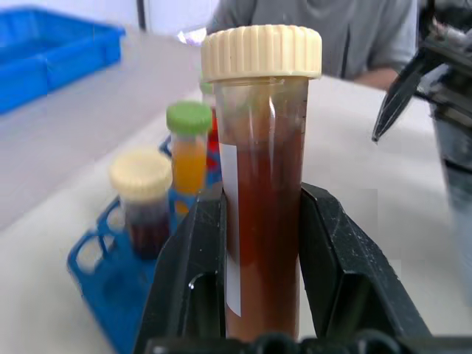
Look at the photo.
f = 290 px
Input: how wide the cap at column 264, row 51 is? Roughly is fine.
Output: Roughly 1 cm.
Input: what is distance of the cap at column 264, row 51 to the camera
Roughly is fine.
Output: Its depth is about 7 cm.
